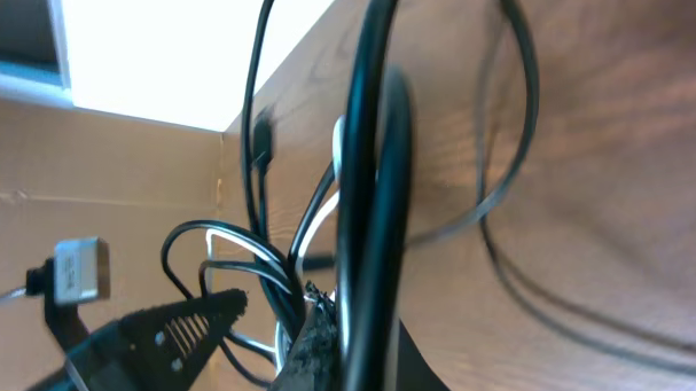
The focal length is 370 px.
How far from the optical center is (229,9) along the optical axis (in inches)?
23.01

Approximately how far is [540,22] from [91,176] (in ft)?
3.060

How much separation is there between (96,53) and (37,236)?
0.410 meters

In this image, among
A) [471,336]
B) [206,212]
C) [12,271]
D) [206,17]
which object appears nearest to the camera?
[471,336]

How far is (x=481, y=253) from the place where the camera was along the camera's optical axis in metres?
0.309

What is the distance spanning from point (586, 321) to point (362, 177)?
0.238 metres

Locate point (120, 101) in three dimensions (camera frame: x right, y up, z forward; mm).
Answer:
(-528, 219, 850)

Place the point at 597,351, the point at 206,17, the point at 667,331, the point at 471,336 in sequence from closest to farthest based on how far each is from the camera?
the point at 667,331 → the point at 597,351 → the point at 471,336 → the point at 206,17

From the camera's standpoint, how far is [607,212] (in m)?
0.236

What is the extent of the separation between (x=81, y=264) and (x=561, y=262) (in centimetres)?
32.2

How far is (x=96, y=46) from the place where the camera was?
26.01 inches

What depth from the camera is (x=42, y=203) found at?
2.581ft

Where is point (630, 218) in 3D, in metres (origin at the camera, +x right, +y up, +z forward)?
(0.171, -0.014, 0.225)

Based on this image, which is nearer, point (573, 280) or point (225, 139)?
point (573, 280)

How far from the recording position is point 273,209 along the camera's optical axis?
673 millimetres

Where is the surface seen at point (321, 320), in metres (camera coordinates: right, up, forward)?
(-0.006, -0.028, 0.083)

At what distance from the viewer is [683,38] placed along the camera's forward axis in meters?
0.212

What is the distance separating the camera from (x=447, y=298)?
33.3 centimetres

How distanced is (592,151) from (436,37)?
19.8 centimetres

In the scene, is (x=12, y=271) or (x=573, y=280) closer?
(x=573, y=280)

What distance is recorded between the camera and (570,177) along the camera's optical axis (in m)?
0.256

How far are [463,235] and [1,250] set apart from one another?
0.902 metres

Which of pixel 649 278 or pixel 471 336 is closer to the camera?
pixel 649 278
